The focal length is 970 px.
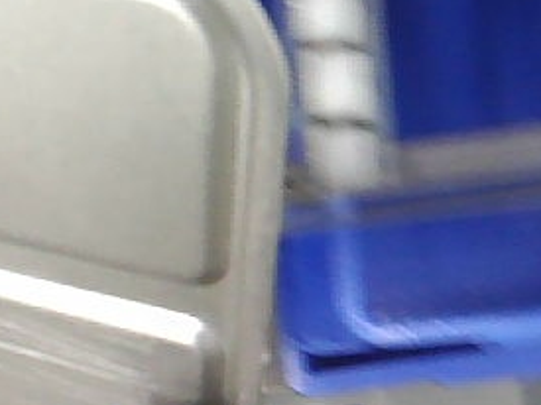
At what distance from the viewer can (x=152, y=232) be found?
134 mm

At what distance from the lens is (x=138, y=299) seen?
137 mm

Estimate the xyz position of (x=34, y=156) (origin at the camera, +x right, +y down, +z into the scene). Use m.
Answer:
(-0.032, -0.006, 0.132)

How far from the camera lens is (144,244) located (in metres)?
0.13

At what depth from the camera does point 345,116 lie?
1.386 feet

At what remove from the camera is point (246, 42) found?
126mm

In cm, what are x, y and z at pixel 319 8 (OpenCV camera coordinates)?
(2.2, -8.6, 43.4)

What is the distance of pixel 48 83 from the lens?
126 mm

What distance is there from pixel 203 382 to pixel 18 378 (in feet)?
0.12

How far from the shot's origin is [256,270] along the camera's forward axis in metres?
0.13

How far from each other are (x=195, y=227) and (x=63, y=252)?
0.063 feet

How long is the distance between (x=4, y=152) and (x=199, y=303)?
0.03 meters

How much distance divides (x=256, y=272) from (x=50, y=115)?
0.114 ft

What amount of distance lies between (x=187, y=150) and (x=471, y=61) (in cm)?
62.6

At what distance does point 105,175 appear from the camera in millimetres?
131

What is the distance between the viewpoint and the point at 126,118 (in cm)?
12.7

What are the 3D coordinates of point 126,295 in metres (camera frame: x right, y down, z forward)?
(-0.020, 0.013, 0.137)
